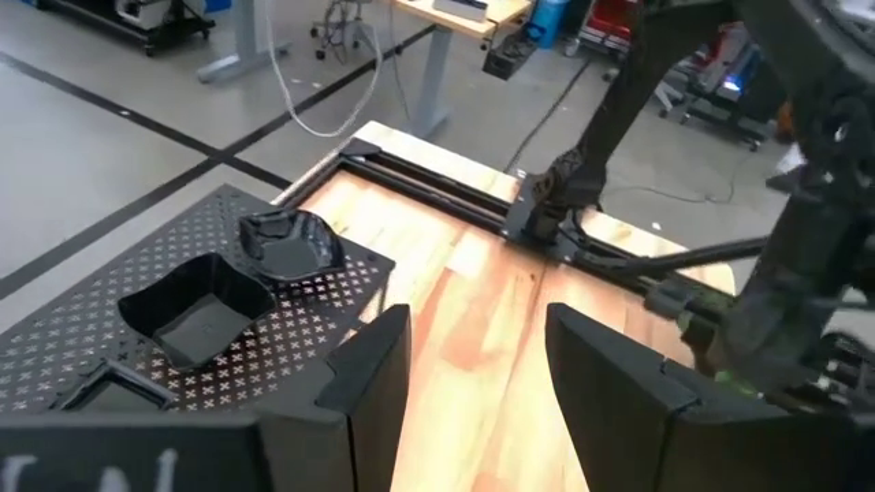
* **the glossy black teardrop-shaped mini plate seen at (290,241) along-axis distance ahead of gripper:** 31.8 cm
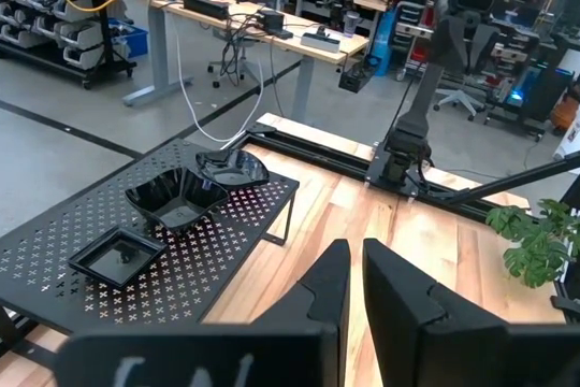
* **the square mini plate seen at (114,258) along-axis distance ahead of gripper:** 20.8 cm
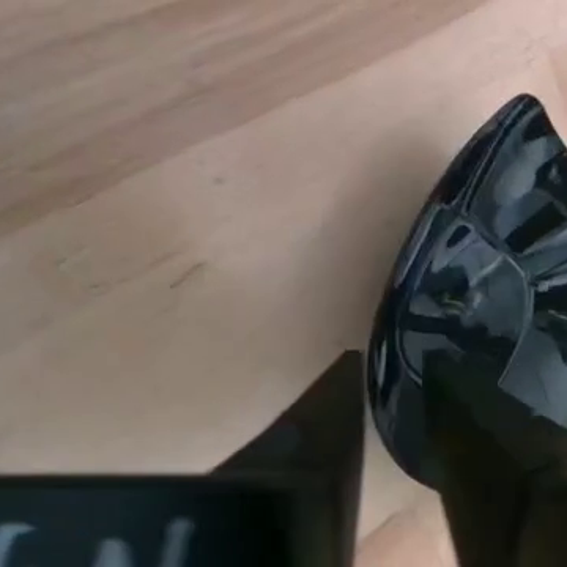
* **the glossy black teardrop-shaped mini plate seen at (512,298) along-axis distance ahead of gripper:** 1.3 cm
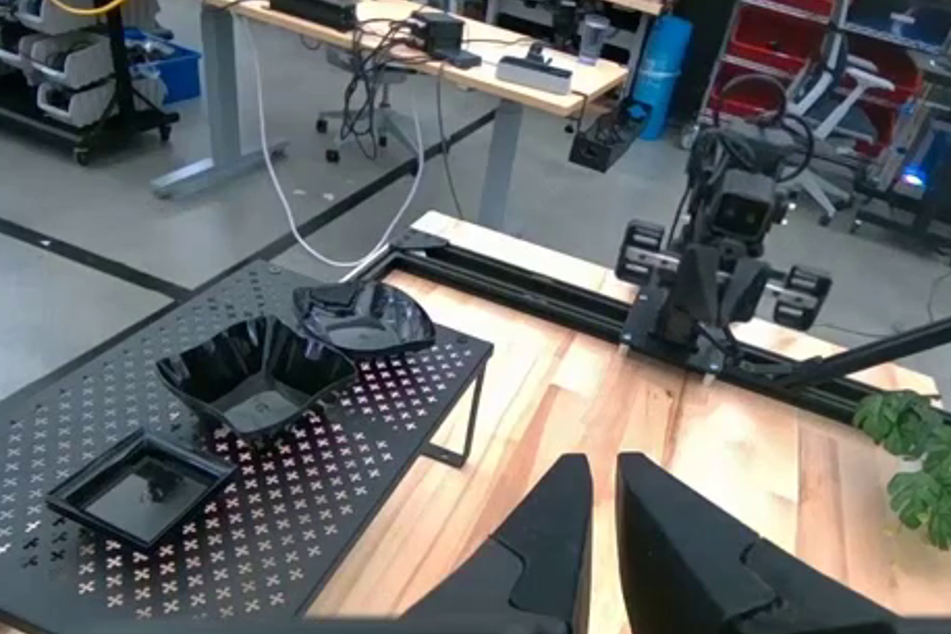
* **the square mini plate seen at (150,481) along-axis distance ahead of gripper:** 21.5 cm
